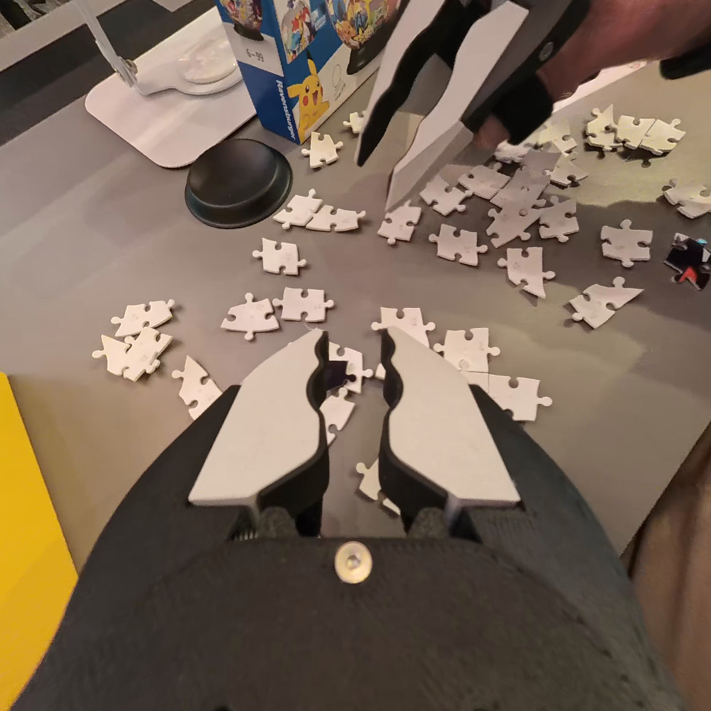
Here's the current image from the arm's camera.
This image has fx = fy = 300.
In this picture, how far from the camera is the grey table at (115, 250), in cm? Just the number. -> 23.8
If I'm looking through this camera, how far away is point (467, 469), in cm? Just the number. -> 6.8
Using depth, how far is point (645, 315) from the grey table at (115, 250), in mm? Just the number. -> 382
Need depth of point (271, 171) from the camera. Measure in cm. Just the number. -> 23.7
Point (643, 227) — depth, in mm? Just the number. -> 208
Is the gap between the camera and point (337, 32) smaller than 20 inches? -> Yes.
